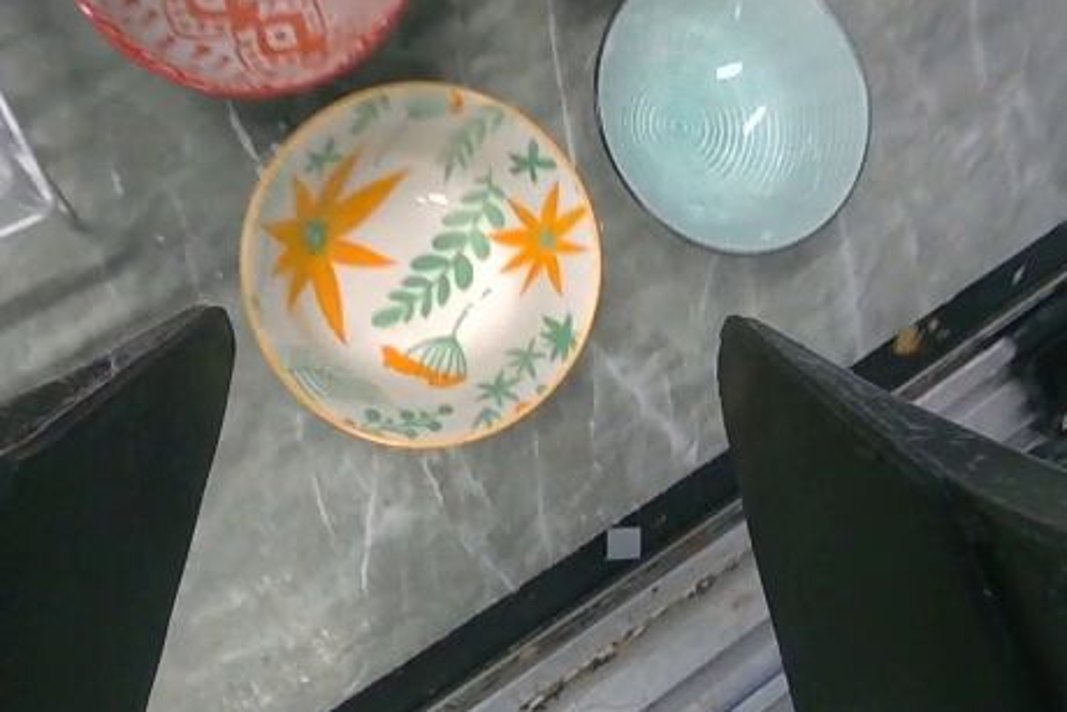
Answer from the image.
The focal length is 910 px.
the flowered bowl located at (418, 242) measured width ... 0.120 metres
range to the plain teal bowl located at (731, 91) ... 0.381 metres
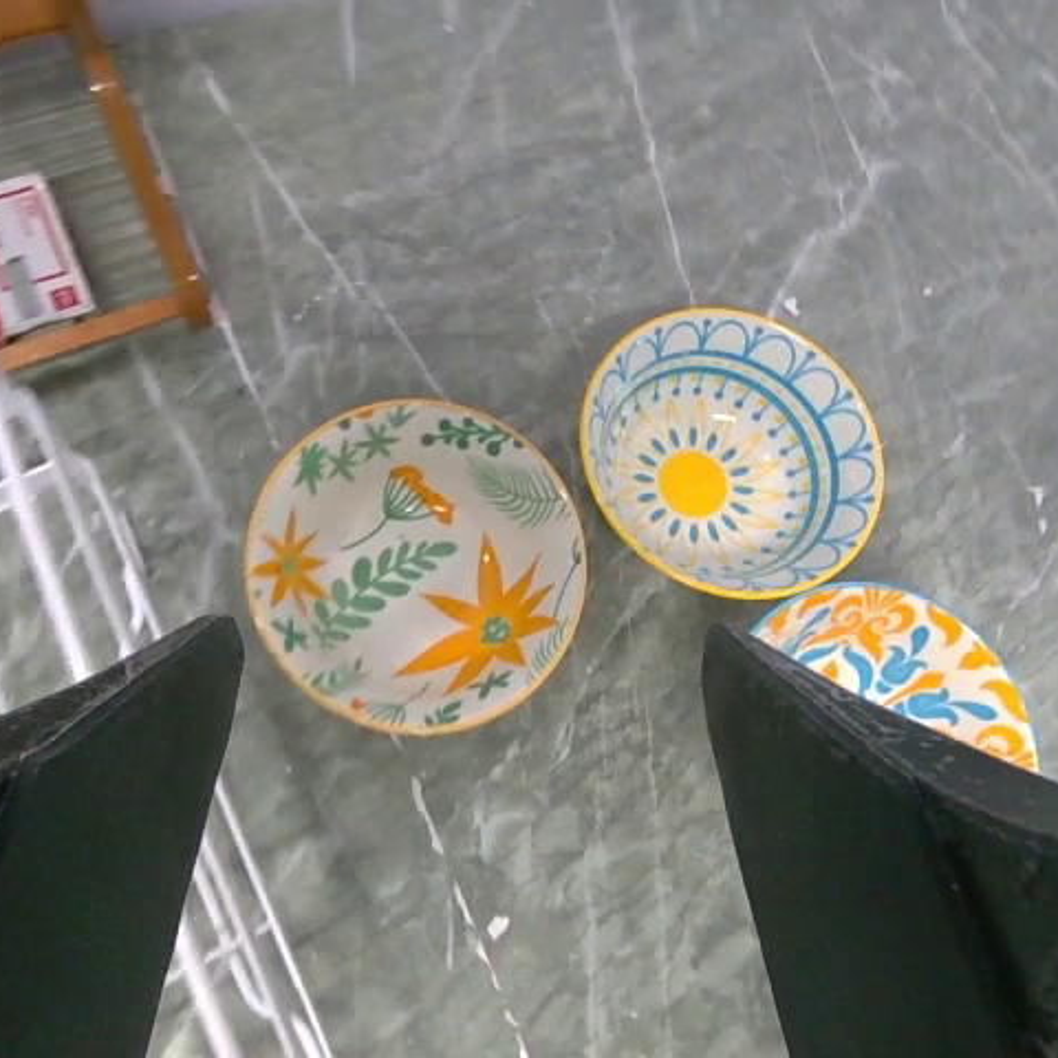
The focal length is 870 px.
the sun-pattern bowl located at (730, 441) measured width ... 0.122 metres
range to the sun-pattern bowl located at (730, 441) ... 0.385 metres
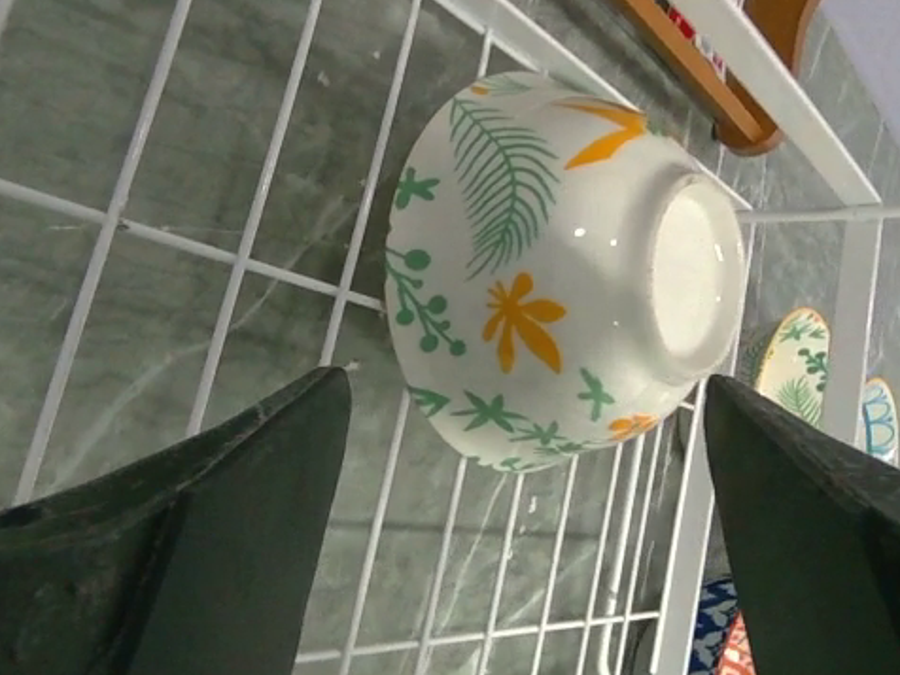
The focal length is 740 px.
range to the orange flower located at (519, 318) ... 0.175 metres
